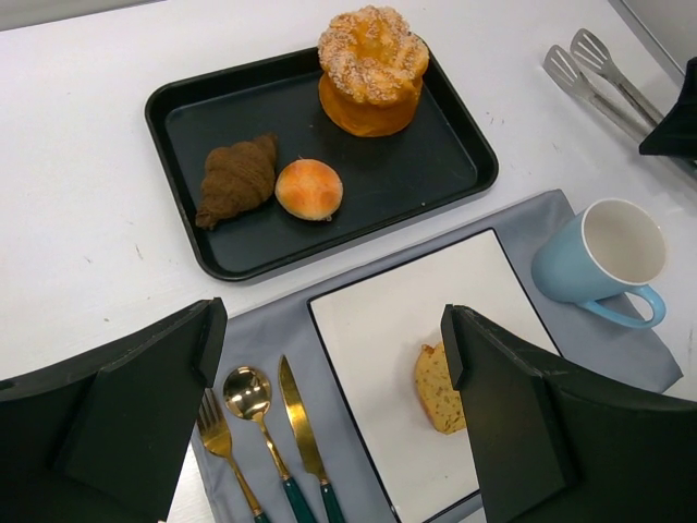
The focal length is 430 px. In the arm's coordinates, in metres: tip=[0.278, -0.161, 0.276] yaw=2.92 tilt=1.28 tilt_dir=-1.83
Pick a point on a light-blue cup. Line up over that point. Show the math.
Light-blue cup: pixel (608, 251)
Spot straight below the gripper: (301, 392)
Gap right in the picture: about 0.293 m
Gap up in the picture: about 0.137 m
Picture right, in the arm's axes = (cos(yaw), sin(yaw)) = (cos(2.92), sin(2.92)) = (-0.976, 0.220)
Picture up, in the arm's axes = (-sin(yaw), cos(yaw)) = (-0.220, -0.976)
Move = gap right * picture right + gap up * picture up = 0.293 * (-0.976, 0.220) + 0.137 * (-0.220, -0.976) = (-0.316, -0.069) m
New position = tip + move = (0.278, -0.161) + (-0.316, -0.069) = (-0.038, -0.230) m
Length of the move = sqrt((-0.316)^2 + (-0.069)^2) = 0.323 m
Lined up already (within 0.02 m)? 0.323 >= 0.02, so no
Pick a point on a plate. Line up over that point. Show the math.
Plate: pixel (374, 324)
Spot straight below the gripper: (301, 392)
Gap right in the picture: about 0.064 m
Gap up in the picture: about 0.063 m
Picture right, in the arm's axes = (cos(yaw), sin(yaw)) = (cos(2.92), sin(2.92)) = (-0.976, 0.220)
Picture up, in the arm's axes = (-sin(yaw), cos(yaw)) = (-0.220, -0.976)
Move = gap right * picture right + gap up * picture up = 0.064 * (-0.976, 0.220) + 0.063 * (-0.220, -0.976) = (-0.076, -0.047) m
New position = tip + move = (0.278, -0.161) + (-0.076, -0.047) = (0.202, -0.208) m
Length of the move = sqrt((-0.076)^2 + (-0.047)^2) = 0.089 m
Lined up already (within 0.02 m)? 0.089 >= 0.02, so no
